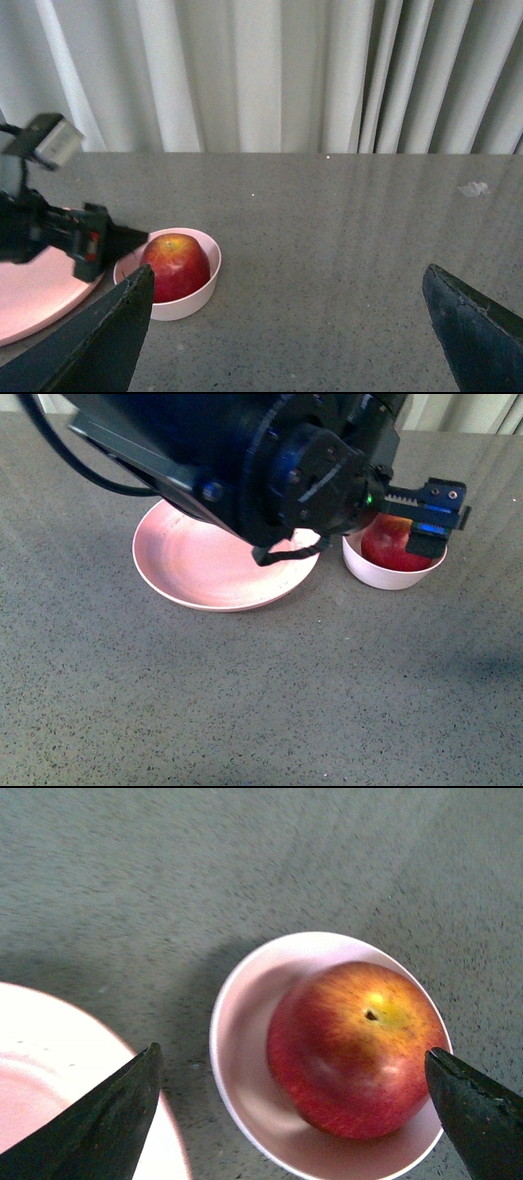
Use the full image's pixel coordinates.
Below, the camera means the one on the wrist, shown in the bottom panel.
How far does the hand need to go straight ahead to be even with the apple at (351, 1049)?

Roughly 1.8 centimeters

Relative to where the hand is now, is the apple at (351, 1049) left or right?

Right

